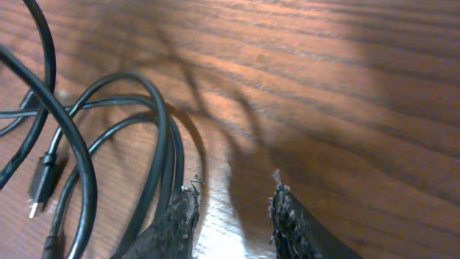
- fingertips—the plug at [47, 175] distance? No need to be exact.
- ~14 centimetres
